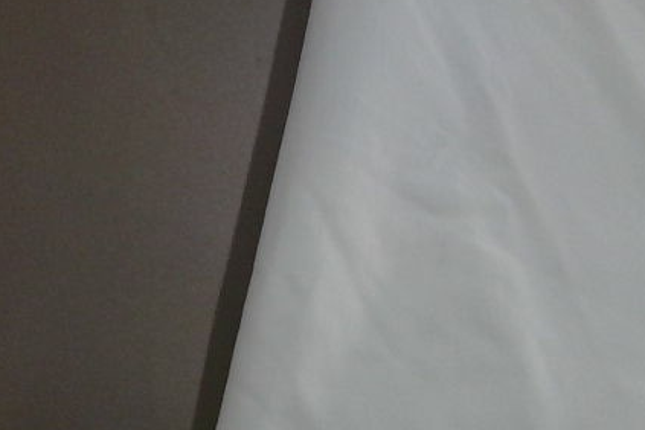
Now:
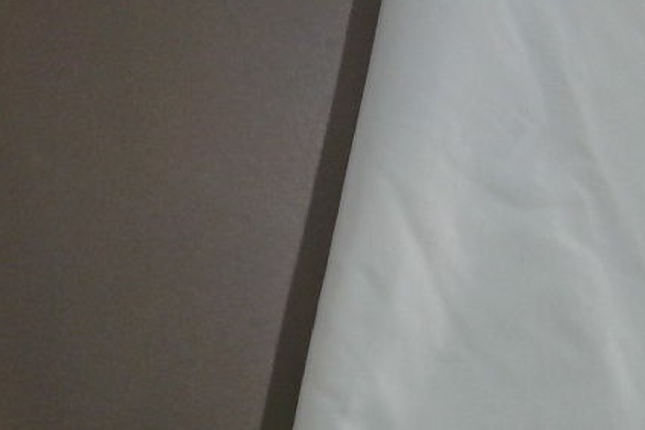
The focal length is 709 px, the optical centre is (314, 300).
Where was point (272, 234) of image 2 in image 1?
[200, 242]
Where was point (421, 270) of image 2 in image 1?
[345, 275]
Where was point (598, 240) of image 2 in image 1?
[517, 245]
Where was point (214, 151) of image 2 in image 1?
[144, 165]
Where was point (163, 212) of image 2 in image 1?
[94, 223]
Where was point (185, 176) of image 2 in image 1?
[115, 188]
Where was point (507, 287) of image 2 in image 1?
[428, 290]
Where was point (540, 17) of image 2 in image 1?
[462, 36]
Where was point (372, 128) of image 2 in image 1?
[299, 142]
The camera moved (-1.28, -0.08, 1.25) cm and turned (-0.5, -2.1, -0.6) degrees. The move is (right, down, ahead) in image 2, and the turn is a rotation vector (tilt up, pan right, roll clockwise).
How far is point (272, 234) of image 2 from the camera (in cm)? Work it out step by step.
Same point in image 1: (200, 242)
Lens distortion: small
With the camera's turn undone = (200, 242) rotated by (0.5, 2.1, 0.6) degrees = (227, 235)
Parallax in x = 227 - 272 = -45 px
Pixels from centre = 227 - 314 = -87 px
Depth = (focal length * move right - pixels from centre * move ahead) / parallax = (709 * (-1.28) - (-87) * 1.25) / (-45) = (-907.52 - (-108.75)) / (-45) = -798.77 / (-45) = 17.8 cm
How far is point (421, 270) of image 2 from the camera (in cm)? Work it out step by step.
Same point in image 1: (345, 275)
Lens distortion: small
With the camera's turn undone = (345, 275) rotated by (0.5, 2.1, 0.6) degrees = (371, 269)
Parallax in x = 371 - 421 = -50 px
Pixels from centre = 371 - 314 = 57 px
Depth = (focal length * move right - pixels from centre * move ahead) / parallax = (709 * (-1.28) - 57 * 1.25) / (-50) = (-907.52 - 71.25) / (-50) = -978.77 / (-50) = 19.6 cm
